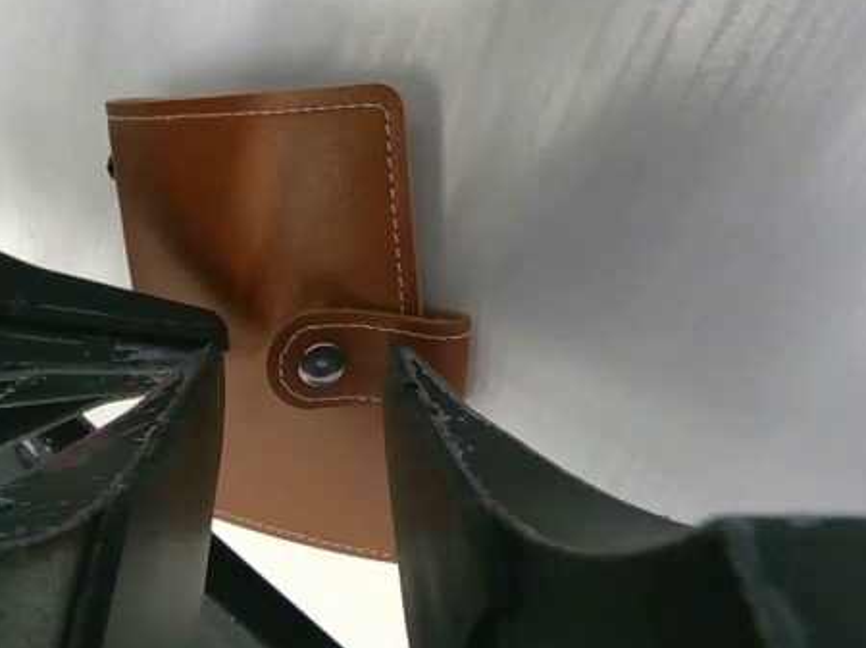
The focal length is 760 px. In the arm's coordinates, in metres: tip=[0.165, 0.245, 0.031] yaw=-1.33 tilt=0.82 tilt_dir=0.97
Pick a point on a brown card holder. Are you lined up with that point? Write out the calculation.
Brown card holder: at (266, 204)
Spot straight below the gripper: (310, 358)
Offset right in the image ≈ -0.012 m
Offset up in the image ≈ 0.029 m
Image right, in the arm's axes = (cos(yaw), sin(yaw)) = (cos(-1.33), sin(-1.33)) = (0.238, -0.971)
Image up, in the arm's axes = (-sin(yaw), cos(yaw)) = (0.971, 0.238)
Move = offset right * image right + offset up * image up = -0.012 * (0.238, -0.971) + 0.029 * (0.971, 0.238) = (0.025, 0.019) m
Target = tip + move = (0.165, 0.245) + (0.025, 0.019) = (0.190, 0.264) m
Length of the move = sqrt(0.025^2 + 0.019^2) = 0.031 m
Lined up (within 0.02 m)? 0.031 >= 0.02, so no
